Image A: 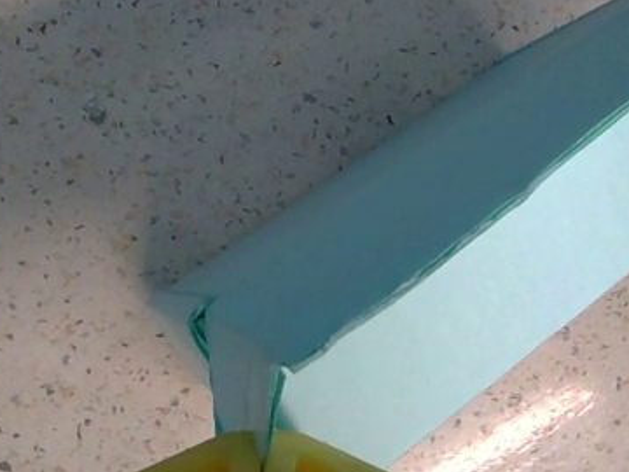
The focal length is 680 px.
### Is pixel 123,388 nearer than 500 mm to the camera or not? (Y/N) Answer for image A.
Y

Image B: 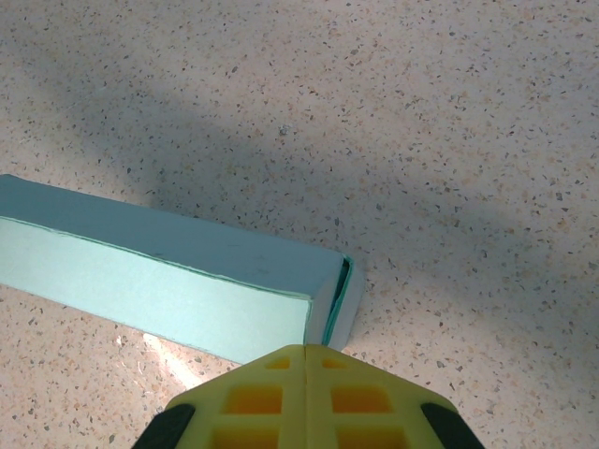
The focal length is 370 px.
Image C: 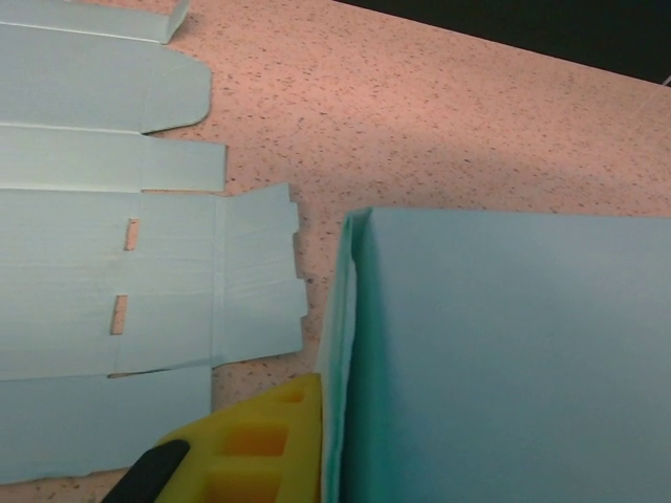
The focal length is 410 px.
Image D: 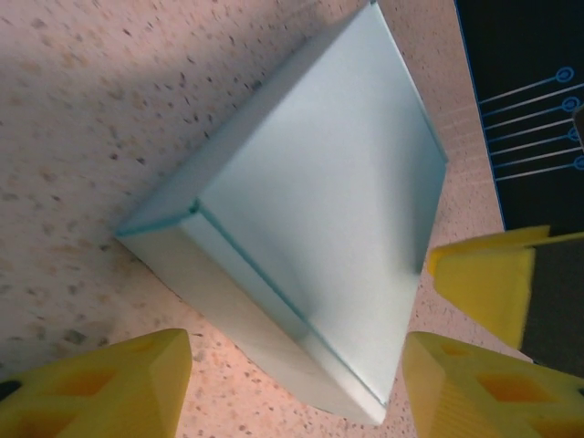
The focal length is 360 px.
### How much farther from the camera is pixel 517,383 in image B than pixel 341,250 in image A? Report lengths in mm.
69 mm

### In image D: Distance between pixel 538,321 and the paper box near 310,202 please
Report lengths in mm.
~87 mm

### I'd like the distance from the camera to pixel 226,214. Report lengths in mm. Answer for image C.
~229 mm

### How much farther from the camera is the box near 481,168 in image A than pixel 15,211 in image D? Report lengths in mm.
34 mm

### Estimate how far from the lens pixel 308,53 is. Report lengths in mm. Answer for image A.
~235 mm

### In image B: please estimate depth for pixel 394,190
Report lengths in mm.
~220 mm

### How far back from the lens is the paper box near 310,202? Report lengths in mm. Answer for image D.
~111 mm

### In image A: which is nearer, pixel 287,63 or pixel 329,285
pixel 329,285

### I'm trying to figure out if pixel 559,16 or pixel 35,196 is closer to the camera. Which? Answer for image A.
pixel 35,196

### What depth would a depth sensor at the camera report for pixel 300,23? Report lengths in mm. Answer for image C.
~352 mm

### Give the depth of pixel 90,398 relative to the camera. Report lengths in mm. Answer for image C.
~167 mm

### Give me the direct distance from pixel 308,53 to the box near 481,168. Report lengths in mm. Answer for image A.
~127 mm

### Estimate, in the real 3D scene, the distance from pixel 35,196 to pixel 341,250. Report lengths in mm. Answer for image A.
~135 mm

